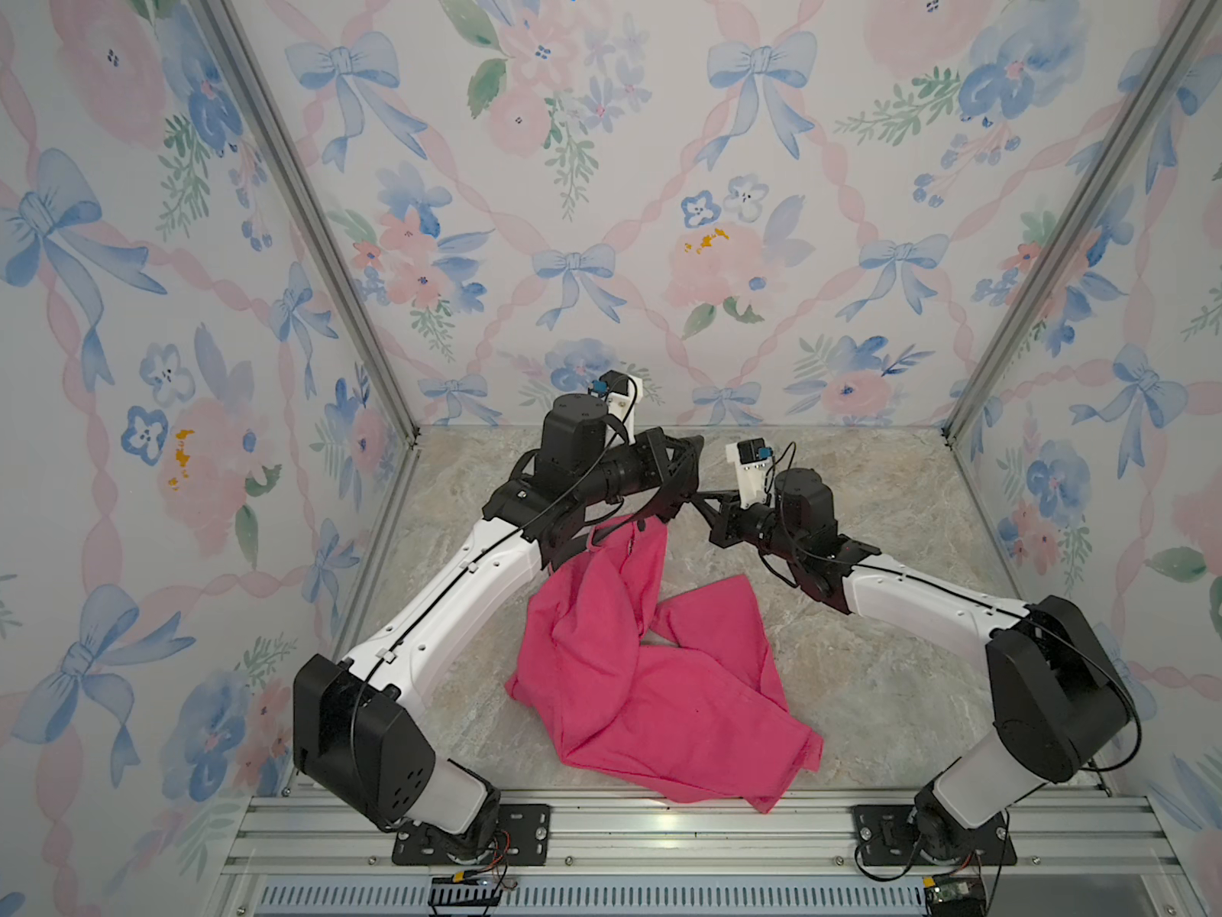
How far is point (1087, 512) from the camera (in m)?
0.90
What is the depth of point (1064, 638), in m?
0.47
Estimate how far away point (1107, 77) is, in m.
0.77
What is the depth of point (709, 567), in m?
1.02
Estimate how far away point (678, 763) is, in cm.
80.5
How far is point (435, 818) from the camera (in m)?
0.58
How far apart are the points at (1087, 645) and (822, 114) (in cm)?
75.2
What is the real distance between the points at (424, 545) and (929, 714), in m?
0.89
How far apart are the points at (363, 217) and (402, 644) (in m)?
0.77
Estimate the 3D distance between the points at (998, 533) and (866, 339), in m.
0.46
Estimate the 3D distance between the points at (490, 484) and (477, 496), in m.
0.03
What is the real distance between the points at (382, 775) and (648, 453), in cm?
39.4
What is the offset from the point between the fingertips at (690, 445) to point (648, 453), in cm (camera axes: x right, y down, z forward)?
-5.6, 1.6, -9.0
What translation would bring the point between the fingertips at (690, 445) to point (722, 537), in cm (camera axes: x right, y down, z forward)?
4.6, 12.3, 3.2
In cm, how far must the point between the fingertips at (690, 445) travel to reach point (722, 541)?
13.9
